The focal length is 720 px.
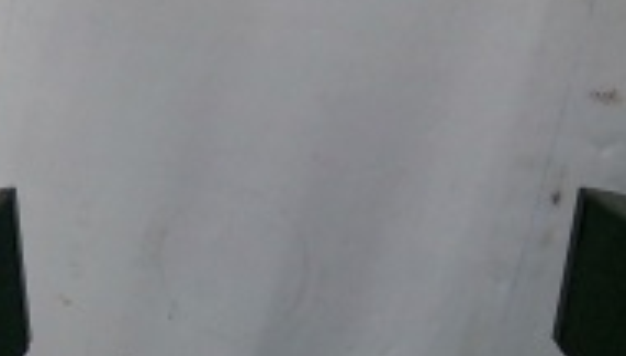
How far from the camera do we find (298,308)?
232 mm

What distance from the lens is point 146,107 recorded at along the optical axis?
234mm

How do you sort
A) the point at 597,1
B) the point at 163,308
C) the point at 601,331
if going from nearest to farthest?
the point at 601,331
the point at 597,1
the point at 163,308

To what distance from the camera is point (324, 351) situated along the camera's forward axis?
0.23m

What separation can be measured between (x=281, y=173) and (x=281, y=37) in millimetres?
42

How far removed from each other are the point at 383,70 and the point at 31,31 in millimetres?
119

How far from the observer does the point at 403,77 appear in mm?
225

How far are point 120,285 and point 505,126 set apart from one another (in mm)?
134

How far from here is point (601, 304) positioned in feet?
0.34

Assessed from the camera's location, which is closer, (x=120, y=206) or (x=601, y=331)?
(x=601, y=331)

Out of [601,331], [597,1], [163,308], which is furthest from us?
[163,308]

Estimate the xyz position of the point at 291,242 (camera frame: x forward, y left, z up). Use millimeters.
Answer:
(231, 7, -21)

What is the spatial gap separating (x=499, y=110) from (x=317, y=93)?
0.178 ft

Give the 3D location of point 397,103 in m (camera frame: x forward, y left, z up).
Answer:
(0.225, -0.025, 0.022)

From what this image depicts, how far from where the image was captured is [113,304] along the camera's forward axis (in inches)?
9.42

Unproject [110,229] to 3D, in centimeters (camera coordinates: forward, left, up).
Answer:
(23.8, 6.9, -1.7)

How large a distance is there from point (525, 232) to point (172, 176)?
11.2cm

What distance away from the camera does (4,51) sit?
0.784 feet

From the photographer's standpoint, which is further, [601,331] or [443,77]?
[443,77]

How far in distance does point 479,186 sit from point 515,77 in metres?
0.03

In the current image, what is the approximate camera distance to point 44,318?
24.3cm

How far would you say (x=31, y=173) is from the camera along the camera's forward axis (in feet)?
0.79

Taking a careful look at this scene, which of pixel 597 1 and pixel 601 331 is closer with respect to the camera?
pixel 601 331
